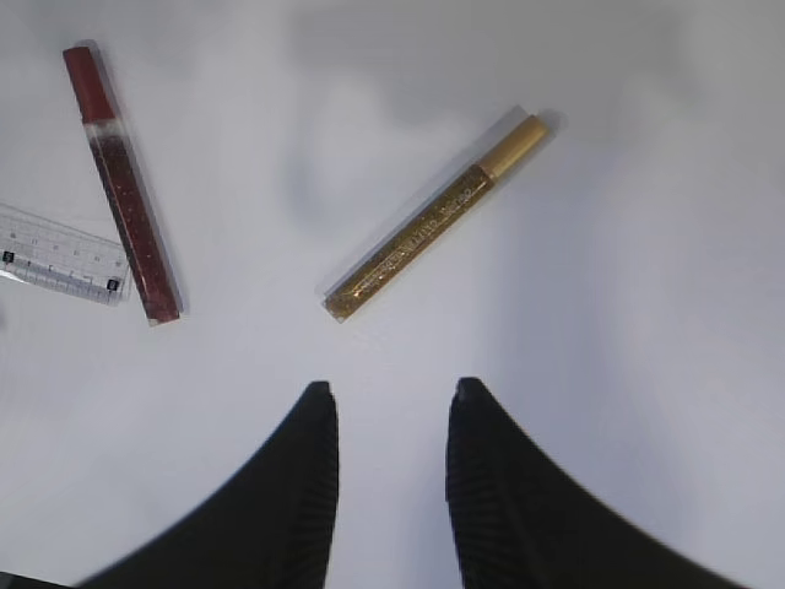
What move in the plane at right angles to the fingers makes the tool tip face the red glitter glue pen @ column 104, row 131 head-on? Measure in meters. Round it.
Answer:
0.13 m to the left; 0.02 m up.
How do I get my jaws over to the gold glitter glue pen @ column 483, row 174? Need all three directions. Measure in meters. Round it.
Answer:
0.05 m to the right; 0.00 m up; 0.16 m forward.
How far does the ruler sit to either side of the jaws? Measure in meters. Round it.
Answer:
0.16 m to the left.
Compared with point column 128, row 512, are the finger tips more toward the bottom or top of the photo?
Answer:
Top.
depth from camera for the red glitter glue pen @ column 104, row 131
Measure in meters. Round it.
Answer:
Roughly 0.28 m.
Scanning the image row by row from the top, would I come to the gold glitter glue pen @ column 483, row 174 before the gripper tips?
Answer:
Yes.
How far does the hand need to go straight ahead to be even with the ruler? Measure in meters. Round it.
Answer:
Roughly 0.18 m.
